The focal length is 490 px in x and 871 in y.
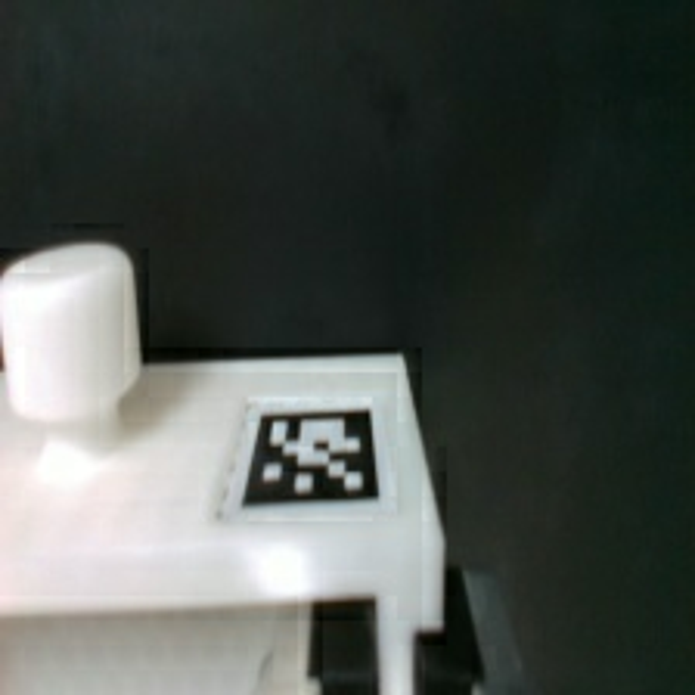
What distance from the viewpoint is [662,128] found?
0.099 metres

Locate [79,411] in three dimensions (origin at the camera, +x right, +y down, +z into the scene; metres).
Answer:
(-0.037, 0.005, 0.067)

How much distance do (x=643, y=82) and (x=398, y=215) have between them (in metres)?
0.050

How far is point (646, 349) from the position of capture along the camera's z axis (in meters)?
0.108

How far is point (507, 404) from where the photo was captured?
0.109m

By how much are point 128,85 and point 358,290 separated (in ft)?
0.163

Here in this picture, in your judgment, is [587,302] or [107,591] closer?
[107,591]

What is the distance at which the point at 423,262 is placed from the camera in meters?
0.102

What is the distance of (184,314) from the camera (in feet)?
0.336

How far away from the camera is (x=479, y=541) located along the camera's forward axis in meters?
0.115

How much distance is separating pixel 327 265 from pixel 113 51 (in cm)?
4.6

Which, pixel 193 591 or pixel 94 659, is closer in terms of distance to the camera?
pixel 193 591

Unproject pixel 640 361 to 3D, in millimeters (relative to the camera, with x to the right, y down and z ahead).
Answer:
(63, 2, 108)

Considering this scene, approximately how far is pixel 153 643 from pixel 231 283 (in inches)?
1.69

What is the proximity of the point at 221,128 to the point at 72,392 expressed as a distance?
4.2cm

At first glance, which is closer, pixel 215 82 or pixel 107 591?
pixel 107 591

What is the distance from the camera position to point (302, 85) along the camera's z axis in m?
0.095

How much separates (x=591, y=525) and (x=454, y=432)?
0.118 ft

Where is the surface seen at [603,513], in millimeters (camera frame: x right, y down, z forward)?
(59, 23, 115)

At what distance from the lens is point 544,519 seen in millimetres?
115

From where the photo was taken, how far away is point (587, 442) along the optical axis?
0.365 ft
